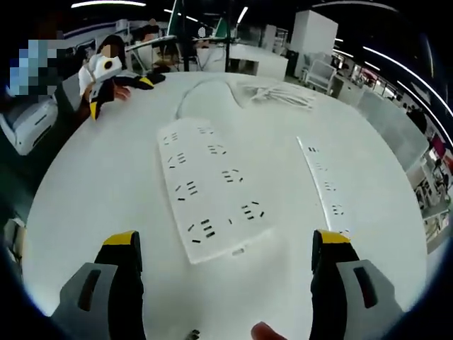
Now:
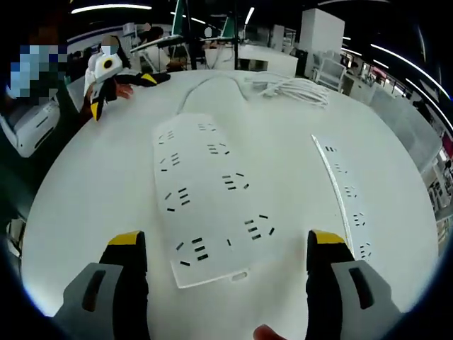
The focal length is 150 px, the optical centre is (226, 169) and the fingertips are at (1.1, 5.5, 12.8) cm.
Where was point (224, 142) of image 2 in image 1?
[221, 143]
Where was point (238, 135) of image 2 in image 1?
[231, 137]
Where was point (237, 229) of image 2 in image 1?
[235, 212]
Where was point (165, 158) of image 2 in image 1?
[172, 157]
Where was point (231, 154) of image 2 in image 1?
[228, 154]
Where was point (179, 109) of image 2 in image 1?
[177, 112]
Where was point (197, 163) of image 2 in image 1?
[200, 162]
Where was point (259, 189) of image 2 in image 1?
[252, 182]
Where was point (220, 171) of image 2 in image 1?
[220, 167]
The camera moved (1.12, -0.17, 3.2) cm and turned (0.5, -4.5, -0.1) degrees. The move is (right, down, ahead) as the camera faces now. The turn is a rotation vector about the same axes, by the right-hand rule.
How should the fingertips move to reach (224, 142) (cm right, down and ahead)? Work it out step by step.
Match in image 1: (221, 143)
Lens distortion: small
Corrected for the turn = (221, 143) rotated by (-0.5, 4.5, 0.1) degrees = (233, 144)
Shift in x = 233 - 224 = 9 px, too small to triangulate
Estimated depth ≈ 16.8 cm
Right of the camera = (x - centre x) · depth / focal length = (224 - 226) · 16.8 / 150 = -0.2 cm
Down from the camera = (y - centre y) · depth / focal length = (142 - 169) · 16.8 / 150 = -3.0 cm
From the fingertips = (right, down, depth) - fingertips = (-0.2, -3.0, 16.8) - (1.1, 5.5, 12.8) = (-1.3, -8.5, 4.0) cm
If I closed now, would that point be between the fingertips? no
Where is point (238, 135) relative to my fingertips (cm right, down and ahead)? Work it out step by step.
Match in image 1: (231, 137)
Lens distortion: small
Corrected for the turn = (231, 137) rotated by (-0.5, 4.5, 0.1) degrees = (243, 138)
Shift in x = 243 - 238 = 5 px, too small to triangulate
Estimated depth ≈ 21.7 cm
Right of the camera = (x - centre x) · depth / focal length = (238 - 226) · 21.7 / 150 = 1.7 cm
Down from the camera = (y - centre y) · depth / focal length = (135 - 169) · 21.7 / 150 = -4.9 cm
From the fingertips = (right, down, depth) - fingertips = (1.7, -4.9, 21.7) - (1.1, 5.5, 12.8) = (0.6, -10.4, 8.9) cm
If I closed now, would that point be between the fingertips? no
